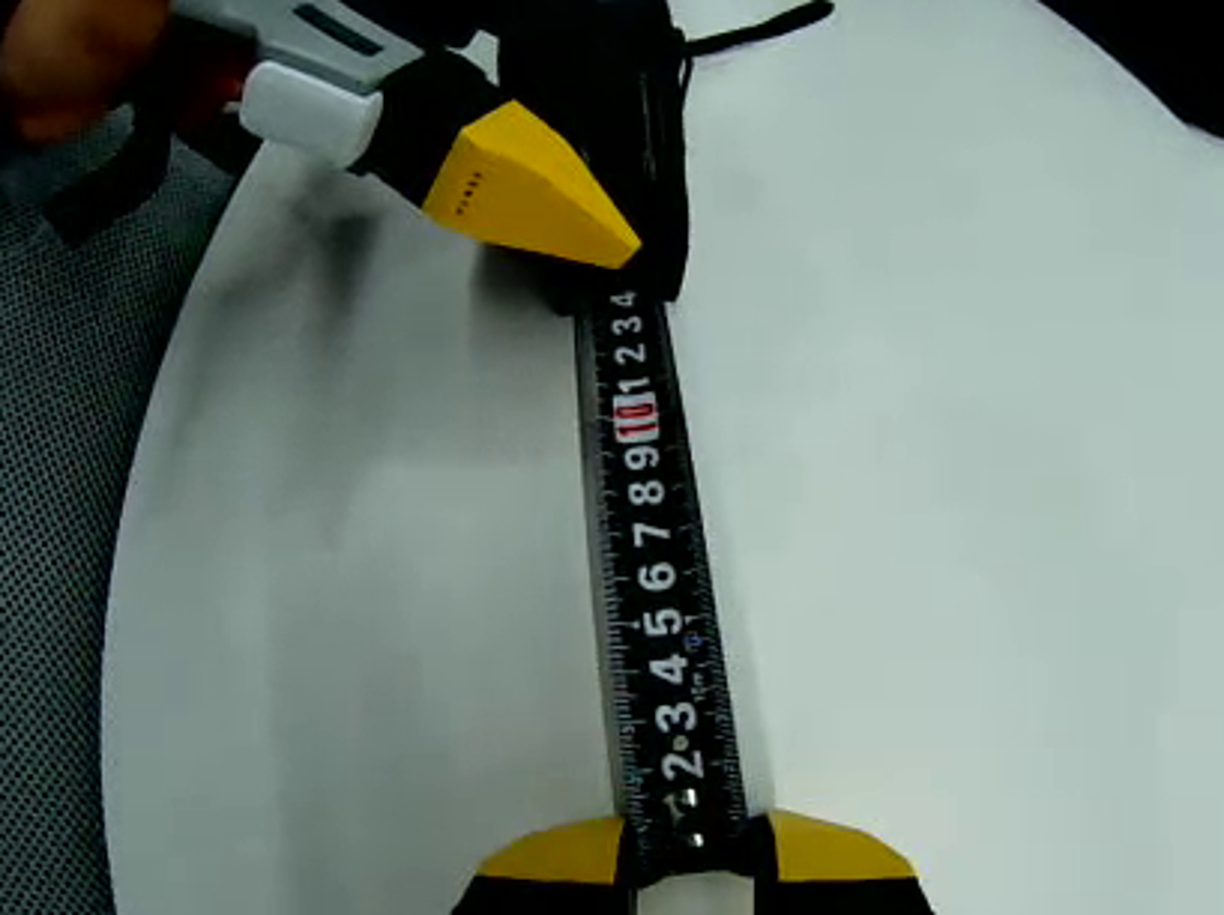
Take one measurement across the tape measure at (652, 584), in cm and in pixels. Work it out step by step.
Physical size ≈ 2.2 cm
Endpoints: (598, 592), (710, 576)
Size in the image = sqrt((710 - 598)^2 + (592 - 576)^2) = 113 px
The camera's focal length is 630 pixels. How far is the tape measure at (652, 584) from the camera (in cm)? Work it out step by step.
Distance from the camera = focal length * physical size / size in the image = 630 * 2.2 / 113 = 12.3 cm
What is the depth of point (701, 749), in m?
0.11
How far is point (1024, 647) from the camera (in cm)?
13.5
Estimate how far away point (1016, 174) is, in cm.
19.3
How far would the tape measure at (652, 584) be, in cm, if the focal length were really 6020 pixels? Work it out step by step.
Distance from the camera = focal length * physical size / size in the image = 6020 * 2.2 / 113 = 117.2 cm
